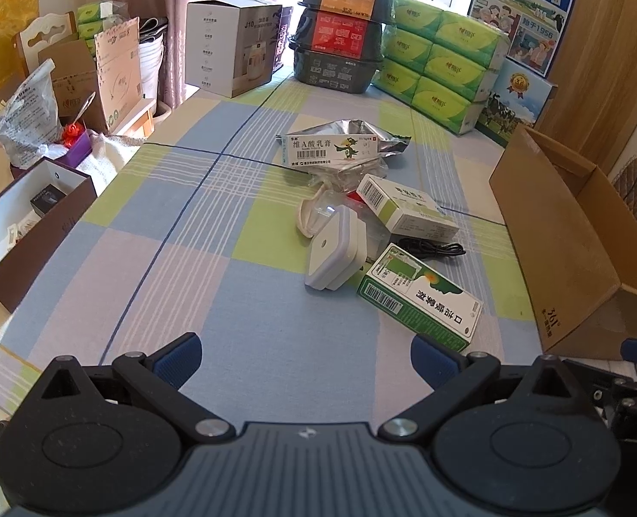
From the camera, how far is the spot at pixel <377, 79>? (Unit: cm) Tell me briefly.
67.5cm.

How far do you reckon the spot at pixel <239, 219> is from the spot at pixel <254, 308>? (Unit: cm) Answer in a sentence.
It comes to 11.3cm.

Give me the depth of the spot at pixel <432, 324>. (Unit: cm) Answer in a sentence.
The depth is 26.8cm.

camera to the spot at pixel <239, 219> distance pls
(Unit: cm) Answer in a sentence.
I'd say 33.9cm.

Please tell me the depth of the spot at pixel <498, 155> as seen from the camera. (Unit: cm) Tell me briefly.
Looks like 60.3cm.

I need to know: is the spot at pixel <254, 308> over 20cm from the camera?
yes

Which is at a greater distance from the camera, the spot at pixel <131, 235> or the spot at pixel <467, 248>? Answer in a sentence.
It's the spot at pixel <467, 248>.

